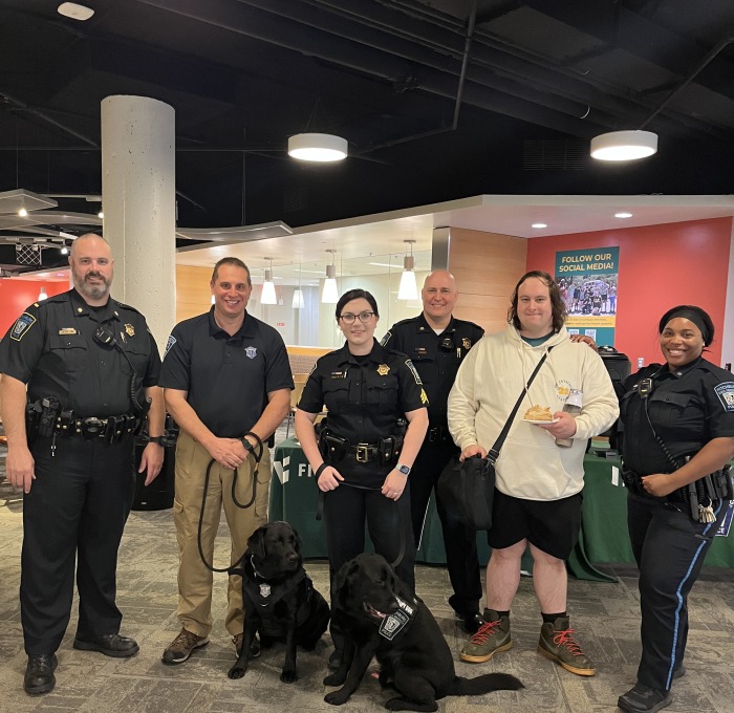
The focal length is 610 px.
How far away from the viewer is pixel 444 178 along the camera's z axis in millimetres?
6750

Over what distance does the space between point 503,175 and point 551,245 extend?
1.90m

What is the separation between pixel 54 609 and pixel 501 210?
5.27 meters

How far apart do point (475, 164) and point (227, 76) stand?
8.85 ft

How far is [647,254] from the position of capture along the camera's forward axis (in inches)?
273

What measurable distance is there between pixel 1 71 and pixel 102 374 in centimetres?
409

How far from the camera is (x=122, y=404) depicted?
96.0 inches

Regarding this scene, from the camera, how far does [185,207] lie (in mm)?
10281

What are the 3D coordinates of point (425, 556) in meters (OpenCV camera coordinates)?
(0.36, 1.24, 3.77)

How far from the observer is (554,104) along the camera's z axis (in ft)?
15.8

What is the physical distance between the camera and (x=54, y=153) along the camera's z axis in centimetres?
809

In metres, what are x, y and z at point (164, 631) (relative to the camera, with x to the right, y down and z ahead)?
(-0.95, 1.29, 2.85)

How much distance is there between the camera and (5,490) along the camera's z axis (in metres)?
5.33

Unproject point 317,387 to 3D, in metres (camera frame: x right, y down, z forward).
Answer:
(-0.21, 0.13, 2.60)

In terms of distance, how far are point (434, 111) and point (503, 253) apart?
2565mm

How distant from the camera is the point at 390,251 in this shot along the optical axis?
9.69m

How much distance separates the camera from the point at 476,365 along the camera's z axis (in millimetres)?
2668

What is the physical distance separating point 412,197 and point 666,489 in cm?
542

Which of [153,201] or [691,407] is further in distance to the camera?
[153,201]

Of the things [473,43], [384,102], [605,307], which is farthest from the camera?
[605,307]

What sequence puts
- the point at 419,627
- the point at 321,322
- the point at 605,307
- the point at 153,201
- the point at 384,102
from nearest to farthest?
the point at 419,627
the point at 153,201
the point at 384,102
the point at 605,307
the point at 321,322

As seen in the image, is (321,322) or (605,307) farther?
(321,322)

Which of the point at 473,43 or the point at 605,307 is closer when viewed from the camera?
the point at 473,43
